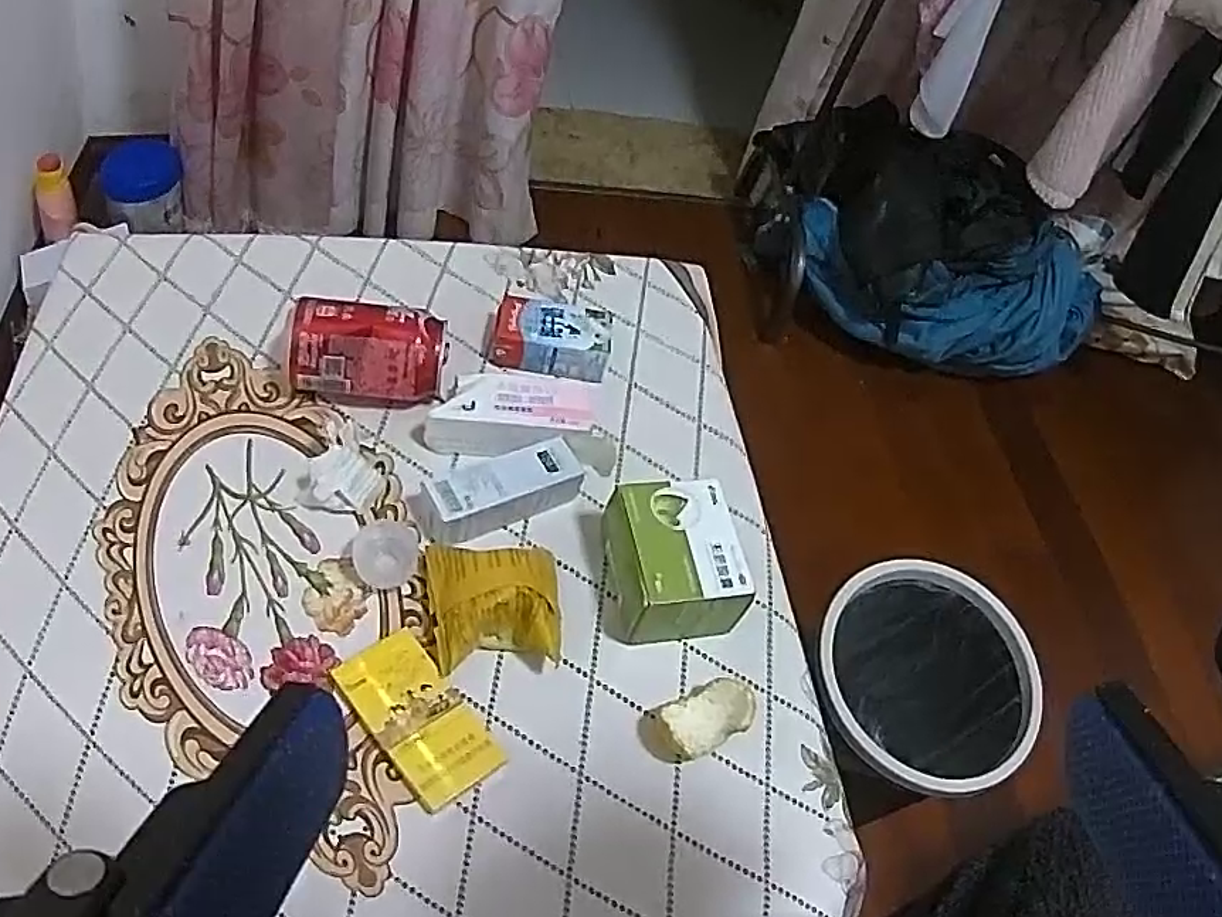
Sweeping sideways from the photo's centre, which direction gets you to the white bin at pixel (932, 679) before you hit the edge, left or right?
right
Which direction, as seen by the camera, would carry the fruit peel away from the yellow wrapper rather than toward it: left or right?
right
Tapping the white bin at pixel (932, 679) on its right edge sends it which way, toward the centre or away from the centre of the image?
toward the centre
